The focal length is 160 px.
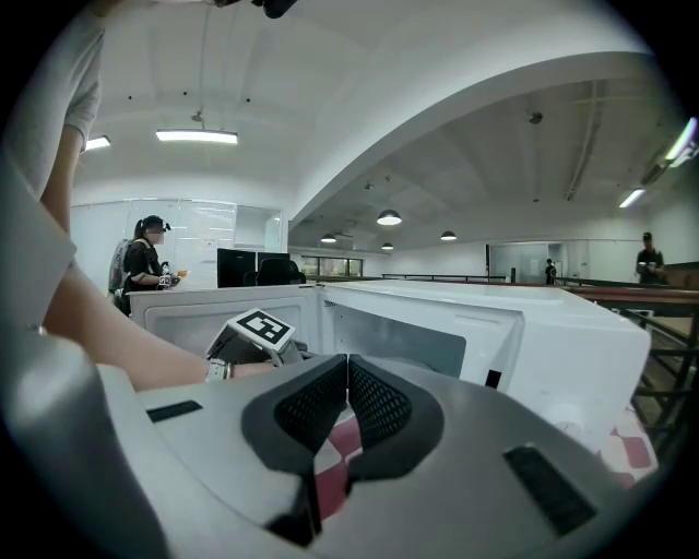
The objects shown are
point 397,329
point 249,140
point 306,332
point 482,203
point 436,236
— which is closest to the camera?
point 306,332

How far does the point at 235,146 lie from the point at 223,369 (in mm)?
4127

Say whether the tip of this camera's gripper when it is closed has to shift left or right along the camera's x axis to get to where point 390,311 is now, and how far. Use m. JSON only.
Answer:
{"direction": "right", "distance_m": 0.056}

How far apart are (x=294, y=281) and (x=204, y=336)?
4.016 feet

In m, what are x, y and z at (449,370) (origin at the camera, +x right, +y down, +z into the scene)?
(0.232, 0.221, 0.329)

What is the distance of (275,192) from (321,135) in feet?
4.933

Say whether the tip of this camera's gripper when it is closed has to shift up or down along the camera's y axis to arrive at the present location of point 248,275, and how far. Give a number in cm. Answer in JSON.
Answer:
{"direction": "up", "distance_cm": 7.3}

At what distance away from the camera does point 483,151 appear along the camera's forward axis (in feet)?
7.326

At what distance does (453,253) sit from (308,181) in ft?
17.874

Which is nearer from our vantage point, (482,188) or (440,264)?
(482,188)

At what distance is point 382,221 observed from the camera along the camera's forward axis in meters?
3.261

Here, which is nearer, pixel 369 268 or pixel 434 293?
pixel 434 293

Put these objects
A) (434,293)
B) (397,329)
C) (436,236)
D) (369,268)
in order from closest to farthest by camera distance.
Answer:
(434,293) < (397,329) < (436,236) < (369,268)

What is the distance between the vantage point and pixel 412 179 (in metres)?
3.592

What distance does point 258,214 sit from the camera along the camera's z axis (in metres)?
3.015

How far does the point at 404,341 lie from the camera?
0.482 m

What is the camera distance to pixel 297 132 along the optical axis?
7.825ft

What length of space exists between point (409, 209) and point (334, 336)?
581.2 centimetres

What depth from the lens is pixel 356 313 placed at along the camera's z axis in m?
0.433

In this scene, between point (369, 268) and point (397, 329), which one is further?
point (369, 268)

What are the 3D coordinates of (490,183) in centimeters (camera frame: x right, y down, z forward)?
(361.5, -246.4, 317.6)

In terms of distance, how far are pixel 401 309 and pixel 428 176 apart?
14.615 ft

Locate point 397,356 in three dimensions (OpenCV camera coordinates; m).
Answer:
(0.125, 0.219, 0.426)

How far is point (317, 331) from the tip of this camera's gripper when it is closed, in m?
0.266

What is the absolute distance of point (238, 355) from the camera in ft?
0.501

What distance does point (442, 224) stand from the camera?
215.12 inches

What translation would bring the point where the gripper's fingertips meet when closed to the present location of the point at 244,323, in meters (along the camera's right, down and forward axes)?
(-0.113, -0.002, 0.054)
